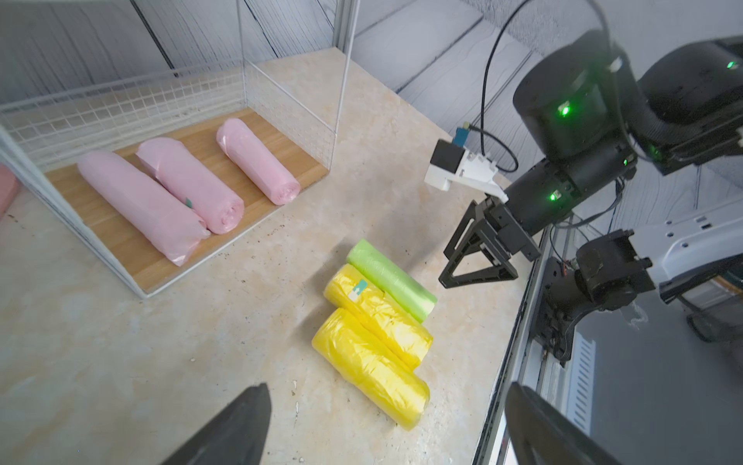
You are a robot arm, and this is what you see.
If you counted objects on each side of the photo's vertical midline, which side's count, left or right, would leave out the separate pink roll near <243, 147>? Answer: right
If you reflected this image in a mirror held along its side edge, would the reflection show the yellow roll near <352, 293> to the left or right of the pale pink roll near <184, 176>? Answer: left
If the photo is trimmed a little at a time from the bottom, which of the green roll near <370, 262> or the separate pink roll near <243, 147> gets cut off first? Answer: the green roll
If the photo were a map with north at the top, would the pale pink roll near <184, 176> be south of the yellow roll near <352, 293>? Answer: no
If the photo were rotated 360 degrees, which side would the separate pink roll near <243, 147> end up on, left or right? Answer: left
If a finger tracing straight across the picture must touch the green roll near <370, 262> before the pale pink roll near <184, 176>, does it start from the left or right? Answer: right
